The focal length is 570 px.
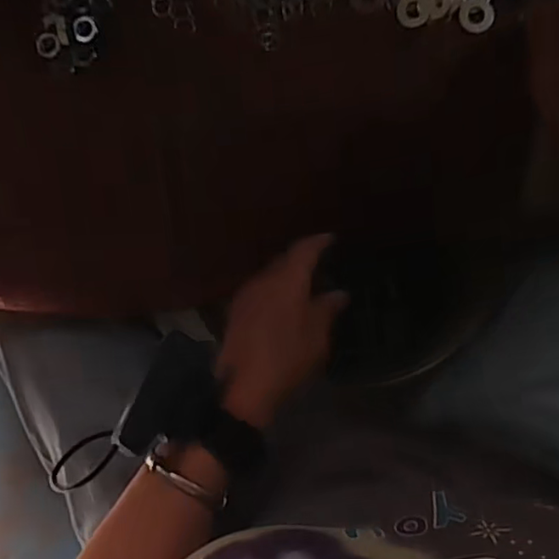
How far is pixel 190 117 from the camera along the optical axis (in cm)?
39.2

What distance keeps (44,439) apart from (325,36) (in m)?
0.35

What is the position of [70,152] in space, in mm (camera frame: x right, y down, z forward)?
(-138, -82, 396)

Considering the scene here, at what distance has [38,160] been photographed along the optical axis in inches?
15.56

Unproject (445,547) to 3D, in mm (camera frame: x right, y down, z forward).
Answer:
(74, 119, 236)

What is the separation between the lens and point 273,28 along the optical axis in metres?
0.39

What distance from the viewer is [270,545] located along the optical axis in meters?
0.24

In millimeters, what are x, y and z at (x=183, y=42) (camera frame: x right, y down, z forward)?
(-60, -150, 389)

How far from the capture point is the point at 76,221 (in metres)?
0.41

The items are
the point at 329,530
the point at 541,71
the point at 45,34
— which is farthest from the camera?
the point at 45,34

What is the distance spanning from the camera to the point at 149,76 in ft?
1.28

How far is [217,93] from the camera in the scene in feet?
1.28

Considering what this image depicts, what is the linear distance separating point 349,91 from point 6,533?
2.737ft

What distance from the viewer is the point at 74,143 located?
39.5cm

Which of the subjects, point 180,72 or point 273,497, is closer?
point 273,497

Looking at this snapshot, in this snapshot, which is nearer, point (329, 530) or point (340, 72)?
point (329, 530)

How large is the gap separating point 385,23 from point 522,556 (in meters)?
0.32

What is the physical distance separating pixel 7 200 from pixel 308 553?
304 millimetres

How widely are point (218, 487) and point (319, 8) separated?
307mm

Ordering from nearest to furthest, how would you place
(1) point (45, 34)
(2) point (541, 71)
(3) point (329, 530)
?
(3) point (329, 530) < (2) point (541, 71) < (1) point (45, 34)

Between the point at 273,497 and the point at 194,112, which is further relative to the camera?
the point at 194,112

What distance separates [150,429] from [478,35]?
0.31 m

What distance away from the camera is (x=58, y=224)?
404 millimetres
